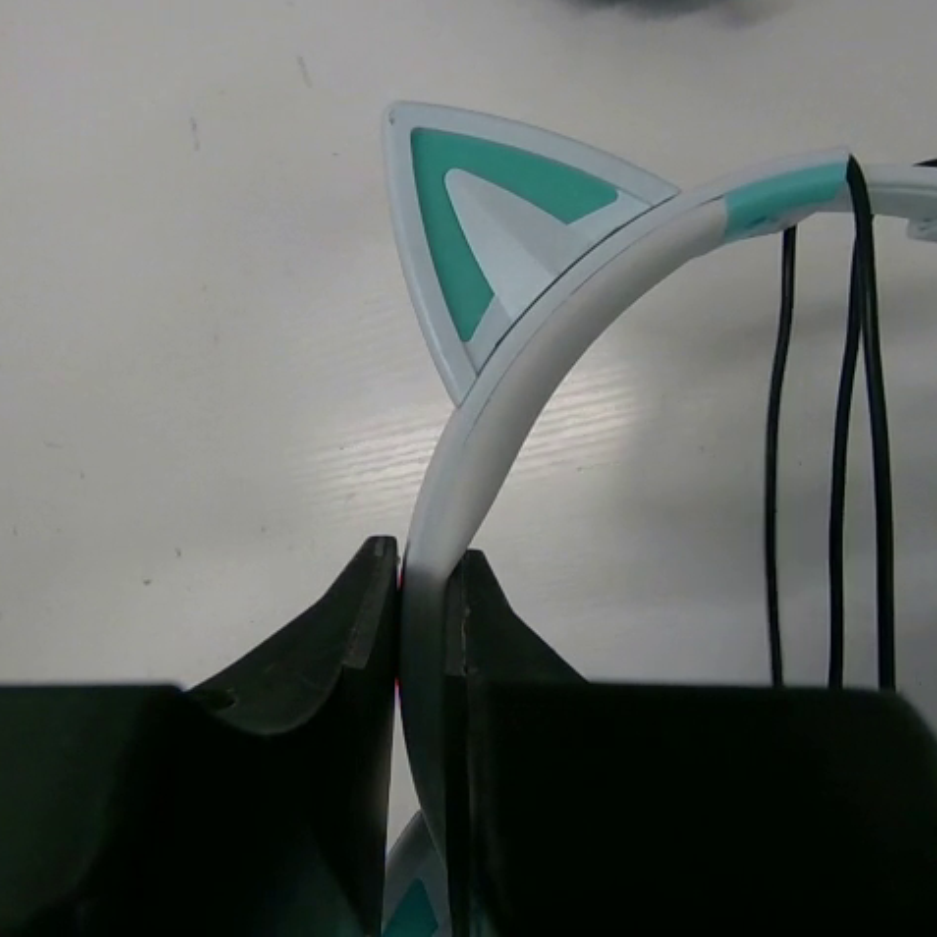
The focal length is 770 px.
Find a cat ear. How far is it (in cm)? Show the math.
Pixel: (503, 201)
Edge pixels: (389, 112), (552, 282)
Span in the image = √((552 − 389)² + (282 − 112)²) = 236 px
Physical span ≈ 4.0 cm
Distance = focal length × physical span ÷ span in the image = 770 × 4.0 ÷ 236 = 13.1 cm
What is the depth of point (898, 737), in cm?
3.5
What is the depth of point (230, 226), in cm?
37.4
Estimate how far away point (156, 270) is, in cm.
38.8
